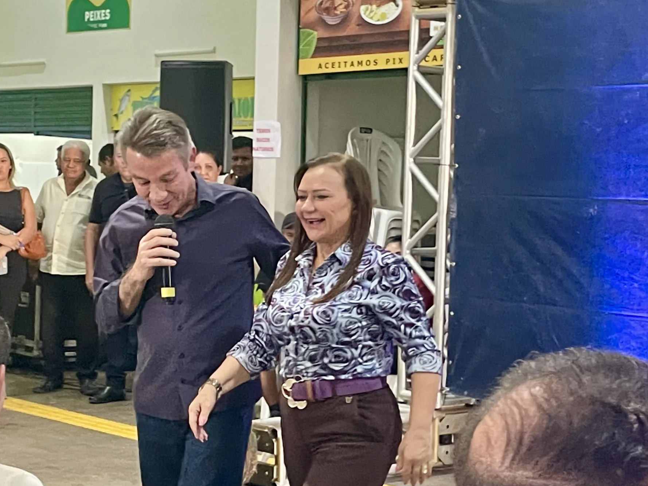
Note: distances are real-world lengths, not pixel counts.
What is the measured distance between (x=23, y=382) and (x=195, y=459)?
246 inches

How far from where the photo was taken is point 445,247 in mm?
6448

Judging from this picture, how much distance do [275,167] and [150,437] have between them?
535 centimetres

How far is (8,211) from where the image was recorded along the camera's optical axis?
8.76m

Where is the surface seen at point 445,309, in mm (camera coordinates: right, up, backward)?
(636, -348, -6472)

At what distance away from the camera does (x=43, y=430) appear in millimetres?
7624

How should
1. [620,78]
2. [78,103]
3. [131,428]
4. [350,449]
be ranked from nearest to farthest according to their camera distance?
1. [350,449]
2. [620,78]
3. [131,428]
4. [78,103]

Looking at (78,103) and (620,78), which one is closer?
(620,78)

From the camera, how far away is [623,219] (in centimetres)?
565

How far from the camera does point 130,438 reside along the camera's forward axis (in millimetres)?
7474

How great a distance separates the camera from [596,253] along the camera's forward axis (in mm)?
5731

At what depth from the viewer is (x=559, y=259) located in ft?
19.3

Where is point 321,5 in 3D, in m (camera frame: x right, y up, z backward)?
(-0.01, 1.66, -8.70)

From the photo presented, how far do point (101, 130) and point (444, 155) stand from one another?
17.8 feet

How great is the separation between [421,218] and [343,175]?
159 inches

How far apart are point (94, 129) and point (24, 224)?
2665 mm

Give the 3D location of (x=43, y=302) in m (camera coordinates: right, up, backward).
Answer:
(-2.04, -0.43, -9.00)

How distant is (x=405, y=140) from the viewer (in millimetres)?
8038

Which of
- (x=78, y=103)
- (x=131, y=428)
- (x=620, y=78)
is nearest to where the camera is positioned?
(x=620, y=78)

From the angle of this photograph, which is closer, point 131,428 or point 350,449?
point 350,449

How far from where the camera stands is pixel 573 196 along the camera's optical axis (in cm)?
585

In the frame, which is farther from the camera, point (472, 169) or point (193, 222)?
point (472, 169)

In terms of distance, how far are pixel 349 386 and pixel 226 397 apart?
40cm
